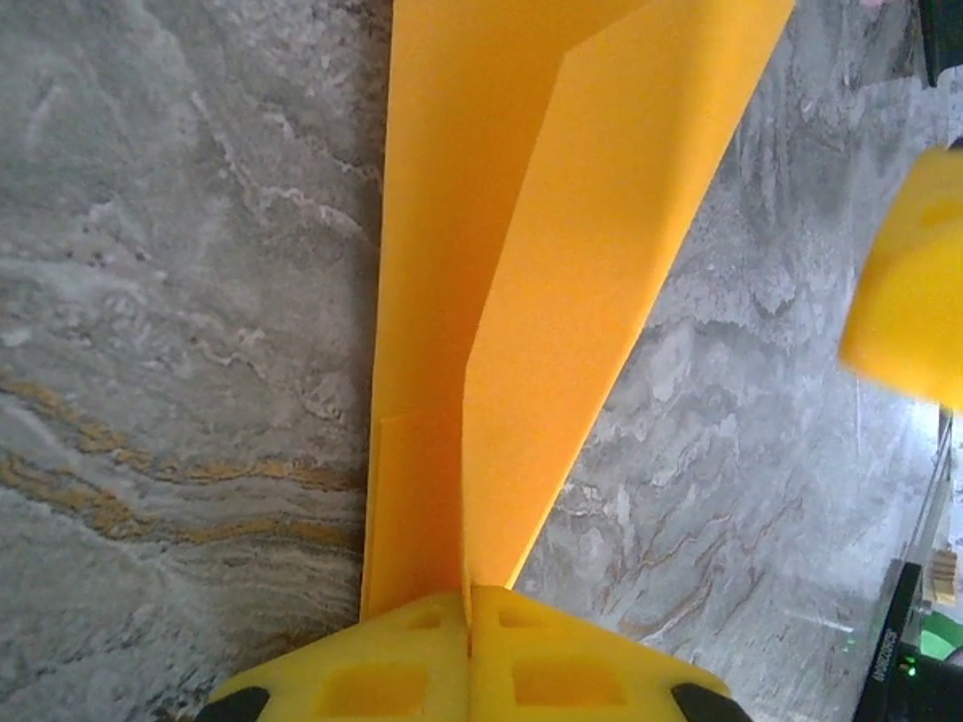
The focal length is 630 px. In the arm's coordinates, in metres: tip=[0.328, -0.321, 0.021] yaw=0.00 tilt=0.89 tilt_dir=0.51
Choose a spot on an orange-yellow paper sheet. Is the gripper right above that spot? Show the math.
Orange-yellow paper sheet: pixel (562, 132)
Going straight down, the gripper lands at: (439, 611)
Offset right in the image ≈ 0.022 m
Offset up in the image ≈ 0.076 m
Image right, in the arm's axes = (cos(yaw), sin(yaw)) = (cos(0.00), sin(0.00)) = (1.000, 0.000)
Image up, in the arm's axes = (-sin(yaw), cos(yaw)) = (0.000, 1.000)
Move = offset right × image right + offset up × image up = 0.022 × (1.000, 0.000) + 0.076 × (0.000, 1.000) = (0.022, 0.076) m
New position = tip + move = (0.328, -0.321) + (0.022, 0.076) = (0.350, -0.245) m
Length of the move = √(0.022² + 0.076²) = 0.079 m
Lined up (within 0.02 m)? 0.079 ≥ 0.02, so no
